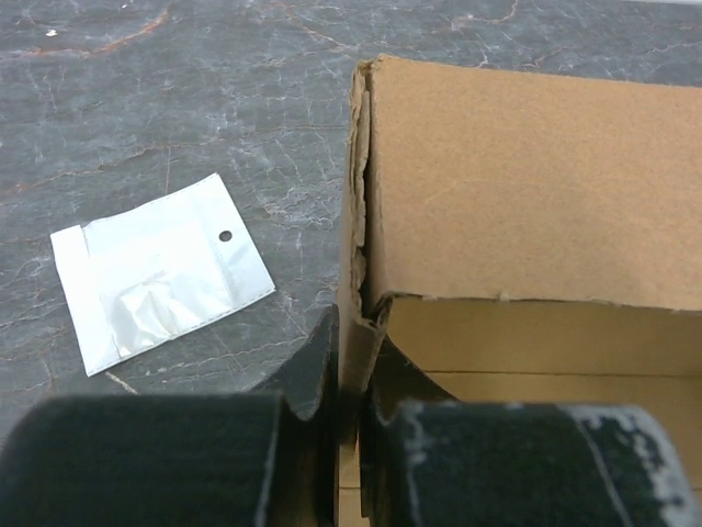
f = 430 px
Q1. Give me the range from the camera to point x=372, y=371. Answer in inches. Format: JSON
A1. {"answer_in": 3.5}

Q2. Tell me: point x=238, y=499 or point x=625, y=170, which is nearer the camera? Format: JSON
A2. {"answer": "point x=238, y=499"}

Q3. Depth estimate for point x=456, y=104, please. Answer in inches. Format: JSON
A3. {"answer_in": 3.9}

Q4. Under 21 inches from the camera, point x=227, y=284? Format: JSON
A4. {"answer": true}

